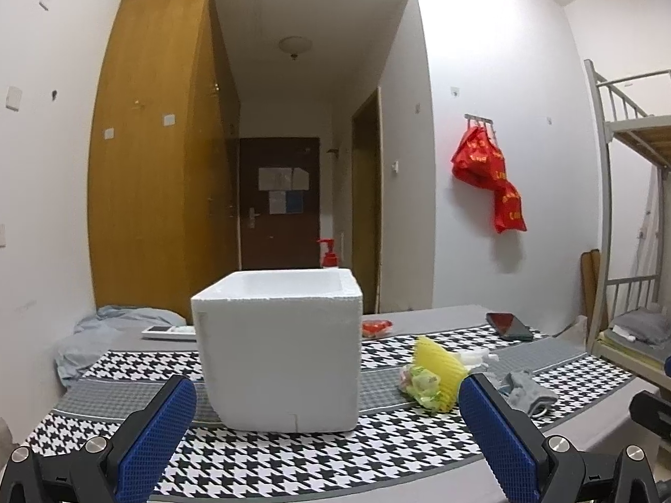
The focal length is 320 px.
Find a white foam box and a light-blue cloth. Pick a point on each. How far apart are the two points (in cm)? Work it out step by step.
White foam box: pixel (279, 338), depth: about 31.7 cm
Light-blue cloth: pixel (81, 349), depth: about 104.6 cm
Offset across the image: about 102.8 cm
Depth offset = 104.6 - 31.7 = 72.9 cm
Straight-line distance = sqrt(offset across the image^2 + depth offset^2) = sqrt(102.8^2 + 72.9^2) = 126.0 cm
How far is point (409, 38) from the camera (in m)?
1.532
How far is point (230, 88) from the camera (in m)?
2.676
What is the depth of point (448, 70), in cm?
141.4
